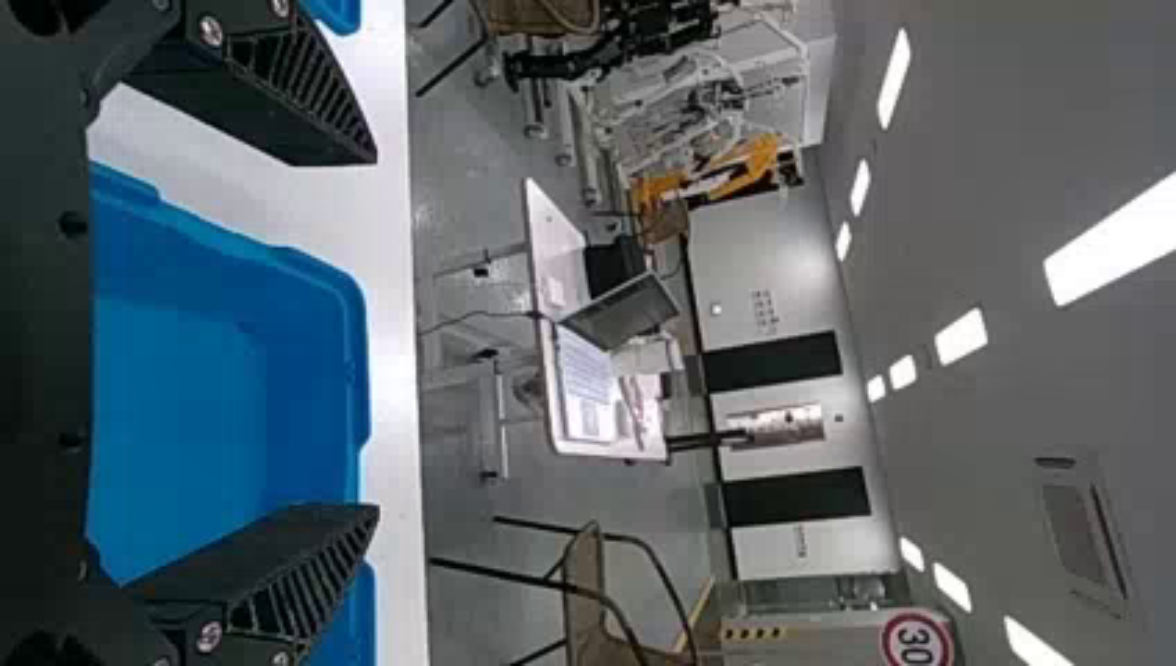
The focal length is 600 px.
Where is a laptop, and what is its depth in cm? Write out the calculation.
Location: (630, 309)
Edge pixels: (566, 427), (635, 279)
Apparent size = √((635 - 566)² + (427 - 279)²) = 163 px
Real size ≈ 34.0 cm
Distance from the camera = focal length · real size / apparent size = 600 · 34.0 / 163 = 125.2 cm
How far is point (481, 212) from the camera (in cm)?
281.6
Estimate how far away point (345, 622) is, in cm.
38.4
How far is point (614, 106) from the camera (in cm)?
527.1
